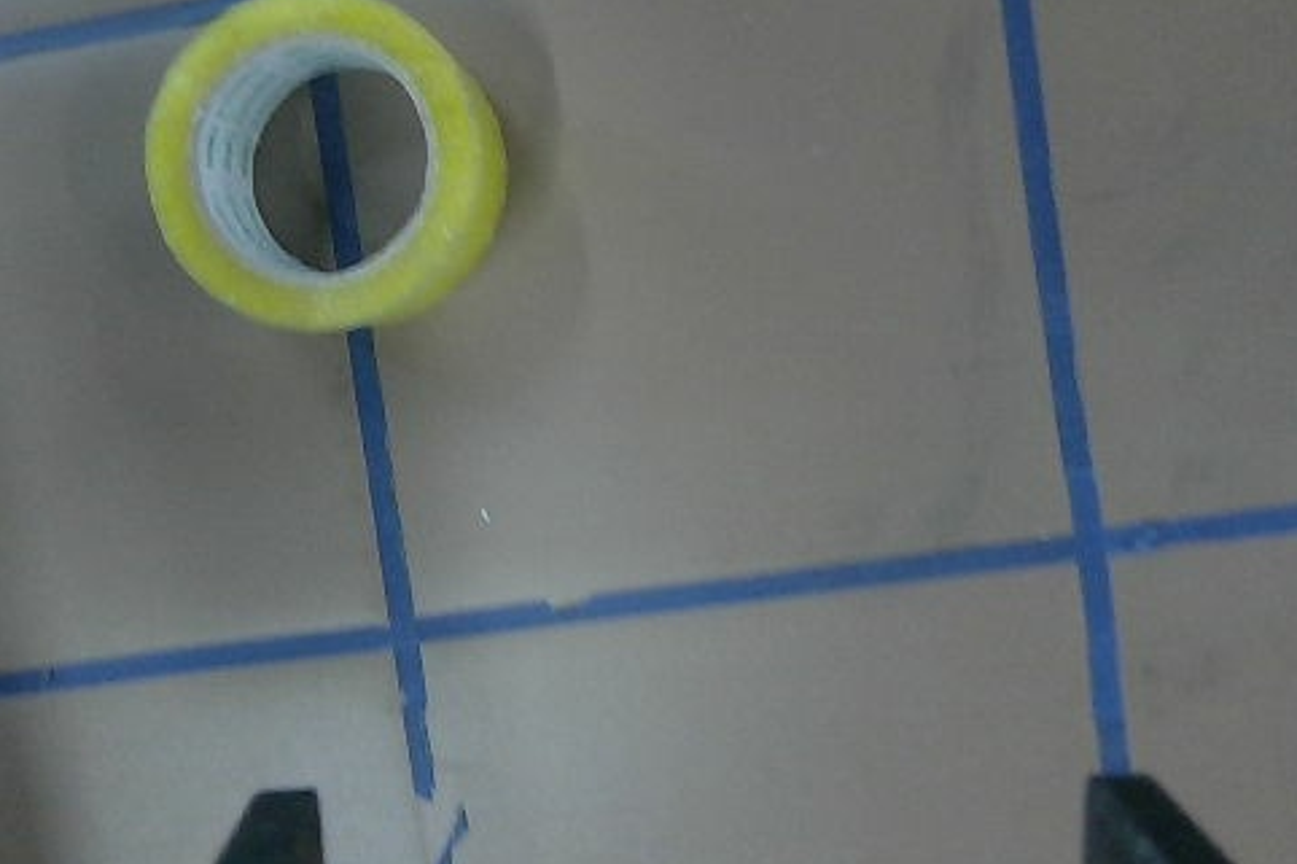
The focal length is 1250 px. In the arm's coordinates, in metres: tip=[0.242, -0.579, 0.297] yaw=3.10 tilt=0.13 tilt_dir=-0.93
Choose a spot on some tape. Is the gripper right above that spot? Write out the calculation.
Tape: pixel (278, 41)
Where the gripper would land: (713, 523)
Gap right in the picture ≈ -0.136 m
Gap up in the picture ≈ 0.162 m
Picture right, in the arm's axes = (cos(yaw), sin(yaw)) = (cos(3.10), sin(3.10)) = (-0.999, 0.042)
Picture up, in the arm's axes = (-sin(yaw), cos(yaw)) = (-0.042, -0.999)
Move = gap right * picture right + gap up * picture up = -0.136 * (-0.999, 0.042) + 0.162 * (-0.042, -0.999) = (0.129, -0.168) m
Goal = tip + move = (0.242, -0.579) + (0.129, -0.168) = (0.371, -0.747) m
Distance to move = sqrt(0.129^2 + (-0.168)^2) = 0.212 m
Lined up (within 0.02 m)? 0.212 >= 0.02, so no
